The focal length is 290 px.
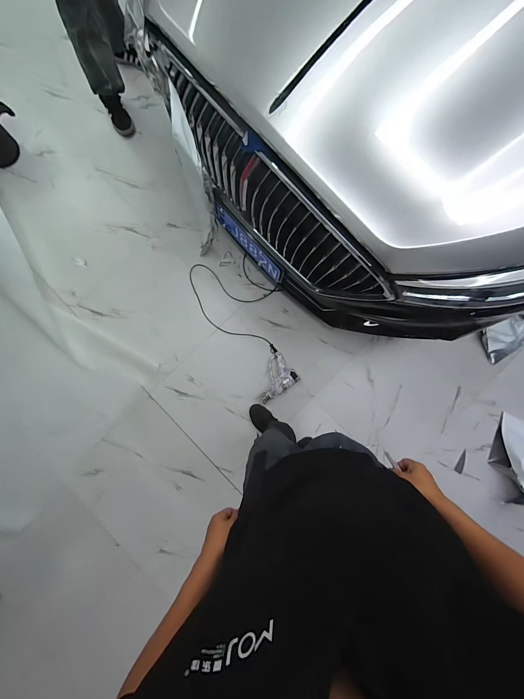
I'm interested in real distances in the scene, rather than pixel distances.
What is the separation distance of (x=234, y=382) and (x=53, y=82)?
193.7cm

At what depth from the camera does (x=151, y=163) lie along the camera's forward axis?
1.64 m

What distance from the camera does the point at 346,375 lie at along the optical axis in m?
1.57

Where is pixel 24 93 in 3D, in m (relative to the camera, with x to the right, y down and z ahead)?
(-1.298, -1.397, 1.576)

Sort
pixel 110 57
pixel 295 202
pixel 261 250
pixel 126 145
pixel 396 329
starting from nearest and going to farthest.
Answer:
pixel 295 202 → pixel 261 250 → pixel 396 329 → pixel 110 57 → pixel 126 145

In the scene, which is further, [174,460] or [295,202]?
[174,460]

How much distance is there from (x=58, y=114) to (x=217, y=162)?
4.561ft

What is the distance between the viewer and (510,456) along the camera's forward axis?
4.902ft

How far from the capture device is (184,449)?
4.929 ft

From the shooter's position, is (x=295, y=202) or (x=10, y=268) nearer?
(x=295, y=202)

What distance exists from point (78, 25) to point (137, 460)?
6.462 feet

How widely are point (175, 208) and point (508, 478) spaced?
7.563 ft

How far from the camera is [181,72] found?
83.0cm

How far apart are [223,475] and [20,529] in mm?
1069

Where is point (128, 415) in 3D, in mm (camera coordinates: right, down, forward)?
(-693, 340, 1496)

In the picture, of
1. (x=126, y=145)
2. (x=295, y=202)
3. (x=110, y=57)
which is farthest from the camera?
(x=126, y=145)

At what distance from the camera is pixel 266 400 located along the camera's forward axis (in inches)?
59.02

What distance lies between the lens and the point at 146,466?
4.874ft

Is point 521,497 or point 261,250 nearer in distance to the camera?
point 261,250

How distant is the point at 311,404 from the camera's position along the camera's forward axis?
5.125ft

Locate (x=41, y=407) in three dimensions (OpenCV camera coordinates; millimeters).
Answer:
(-1215, 320, 1585)

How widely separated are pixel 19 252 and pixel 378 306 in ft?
5.51

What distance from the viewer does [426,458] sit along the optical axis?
1.55 m
